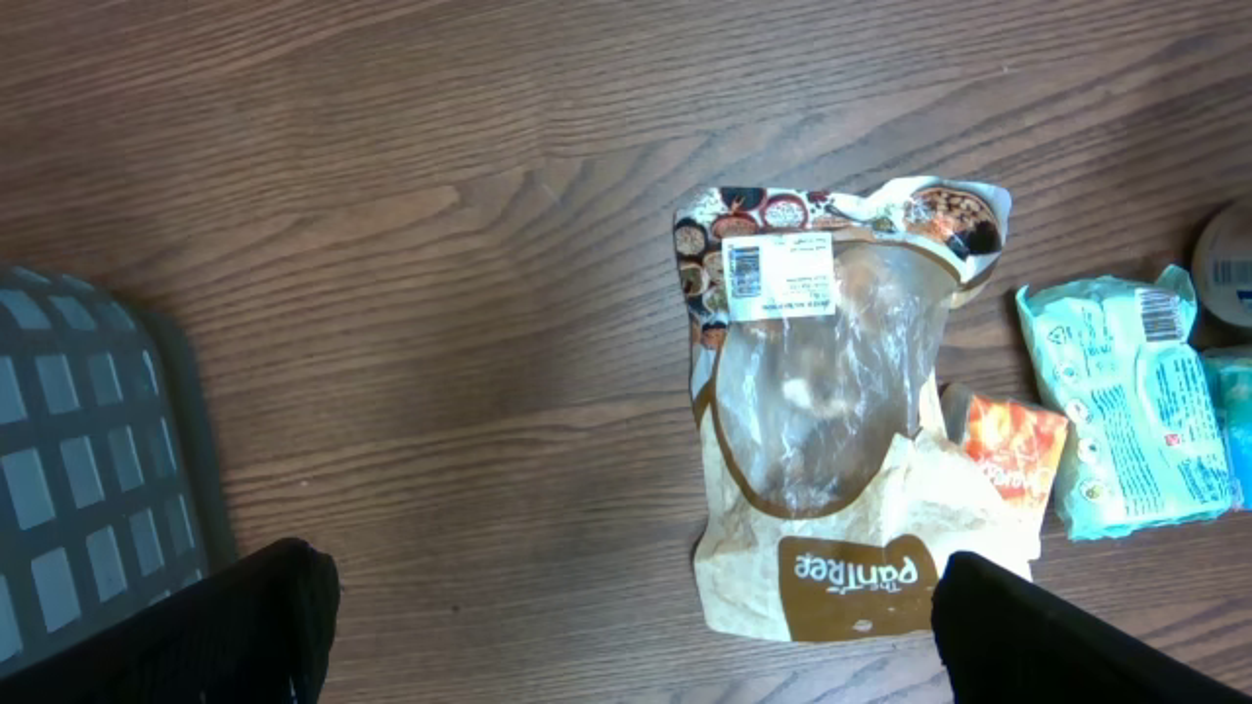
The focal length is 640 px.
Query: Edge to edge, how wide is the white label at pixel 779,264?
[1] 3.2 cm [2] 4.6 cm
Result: [2]
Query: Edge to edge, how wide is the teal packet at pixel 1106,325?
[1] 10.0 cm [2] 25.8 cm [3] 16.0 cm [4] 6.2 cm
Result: [4]
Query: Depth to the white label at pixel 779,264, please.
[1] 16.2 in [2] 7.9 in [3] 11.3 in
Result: [3]
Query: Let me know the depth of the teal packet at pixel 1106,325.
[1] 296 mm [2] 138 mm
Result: [1]
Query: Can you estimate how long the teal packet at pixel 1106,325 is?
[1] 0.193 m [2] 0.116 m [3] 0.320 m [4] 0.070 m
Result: [2]
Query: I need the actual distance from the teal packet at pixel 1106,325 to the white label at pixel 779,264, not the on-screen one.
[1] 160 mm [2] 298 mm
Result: [1]
